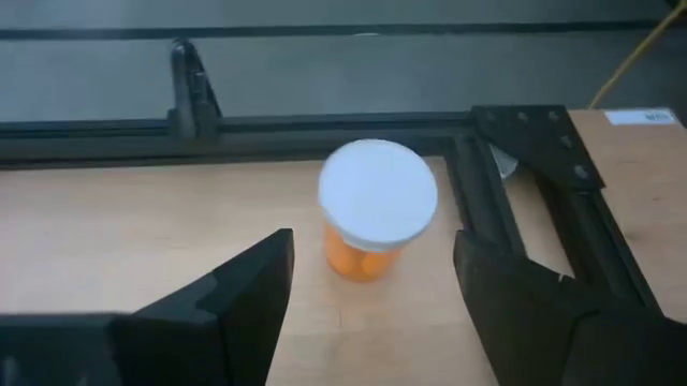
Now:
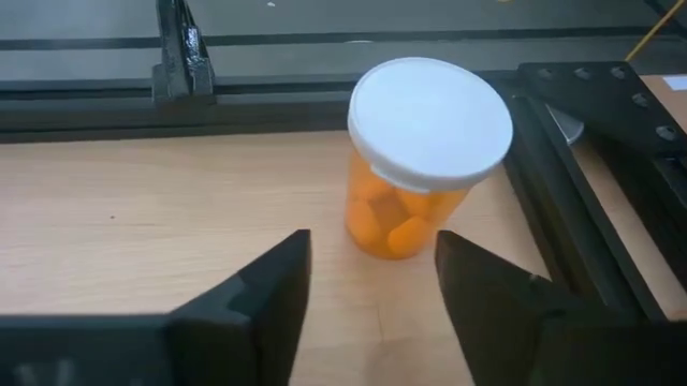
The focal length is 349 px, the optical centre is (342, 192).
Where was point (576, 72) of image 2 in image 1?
[519, 115]
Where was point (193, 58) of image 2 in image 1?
[200, 103]
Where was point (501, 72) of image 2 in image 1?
[457, 113]
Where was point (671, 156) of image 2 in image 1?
[585, 190]
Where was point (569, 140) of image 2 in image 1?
[503, 175]
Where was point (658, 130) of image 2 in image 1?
[576, 169]
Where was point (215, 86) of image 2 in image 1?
[219, 127]
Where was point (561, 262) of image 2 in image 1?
hidden
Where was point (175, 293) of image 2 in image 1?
hidden
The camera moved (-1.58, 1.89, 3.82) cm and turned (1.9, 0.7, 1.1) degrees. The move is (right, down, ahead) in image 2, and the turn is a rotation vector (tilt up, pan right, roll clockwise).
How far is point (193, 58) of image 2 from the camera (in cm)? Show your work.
Match in image 1: (200, 103)
Lens distortion: small
Corrected for the turn = (200, 103) rotated by (-1.9, -0.7, -1.1) degrees = (195, 118)
Disparity in y = 118 - 58 = 60 px
Pixels from centre = 118 - 192 = -74 px
Depth = (focal length * move down - pixels from centre * move ahead) / disparity = (349 * 1.89 - (-74) * 3.82) / 60 = (659.61 - (-282.68)) / 60 = 942.29 / 60 = 15.7 cm
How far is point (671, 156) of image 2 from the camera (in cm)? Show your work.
Match in image 1: (585, 190)
Lens distortion: small
Corrected for the turn = (585, 190) rotated by (-1.9, -0.7, -1.1) degrees = (579, 197)
Disparity in x = 579 - 671 = -92 px
Pixels from centre = 579 - 342 = 237 px
Depth = (focal length * move right - pixels from centre * move ahead) / disparity = (349 * (-1.58) - 237 * 3.82) / (-92) = (-551.42 - 905.34) / (-92) = -1456.76 / (-92) = 15.8 cm
